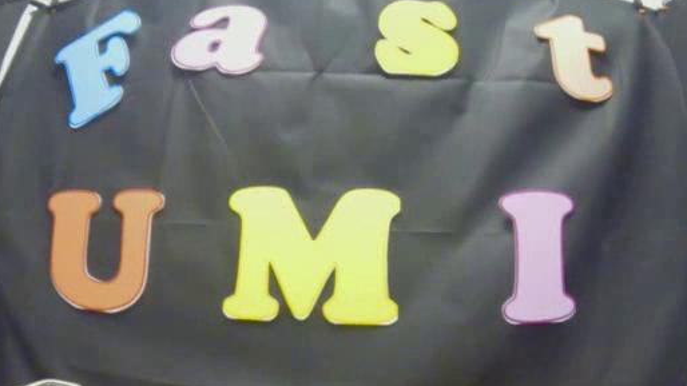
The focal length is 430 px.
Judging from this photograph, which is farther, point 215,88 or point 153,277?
point 215,88

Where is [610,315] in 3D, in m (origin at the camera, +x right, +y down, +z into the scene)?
(0.557, 0.273, 0.736)

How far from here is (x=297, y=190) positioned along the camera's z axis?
2.882ft

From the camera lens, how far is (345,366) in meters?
0.753

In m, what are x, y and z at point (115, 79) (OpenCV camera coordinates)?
(-0.592, -0.365, 0.978)

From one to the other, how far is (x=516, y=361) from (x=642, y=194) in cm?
52.2

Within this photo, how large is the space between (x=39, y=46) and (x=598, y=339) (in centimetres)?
178.0

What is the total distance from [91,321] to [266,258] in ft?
1.449

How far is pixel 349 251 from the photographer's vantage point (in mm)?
834

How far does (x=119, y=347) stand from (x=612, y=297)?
1062mm

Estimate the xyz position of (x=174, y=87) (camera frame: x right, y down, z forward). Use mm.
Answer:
(-405, -305, 958)

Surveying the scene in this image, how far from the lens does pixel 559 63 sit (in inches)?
35.74

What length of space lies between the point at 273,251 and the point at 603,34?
1064 millimetres

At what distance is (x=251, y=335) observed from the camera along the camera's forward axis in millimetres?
787

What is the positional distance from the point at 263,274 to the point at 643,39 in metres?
1.243

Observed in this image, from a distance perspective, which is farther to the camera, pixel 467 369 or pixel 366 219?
pixel 366 219

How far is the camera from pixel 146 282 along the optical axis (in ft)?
2.703

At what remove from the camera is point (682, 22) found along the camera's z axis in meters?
0.841

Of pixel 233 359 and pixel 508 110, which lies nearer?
pixel 233 359

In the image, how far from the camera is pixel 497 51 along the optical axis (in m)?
0.933

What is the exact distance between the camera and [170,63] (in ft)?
3.215
